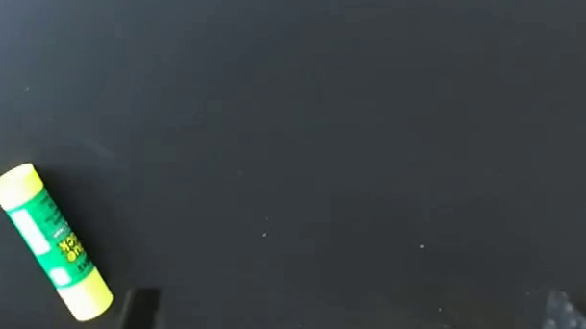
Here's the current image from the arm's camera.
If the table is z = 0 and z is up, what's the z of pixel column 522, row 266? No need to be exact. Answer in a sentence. It's 0 mm up.
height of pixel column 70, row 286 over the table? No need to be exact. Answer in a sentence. Its height is 32 mm.
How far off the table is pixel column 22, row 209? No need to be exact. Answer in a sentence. Its height is 32 mm.
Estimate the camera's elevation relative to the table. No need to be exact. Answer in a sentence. The camera is at 462 mm.
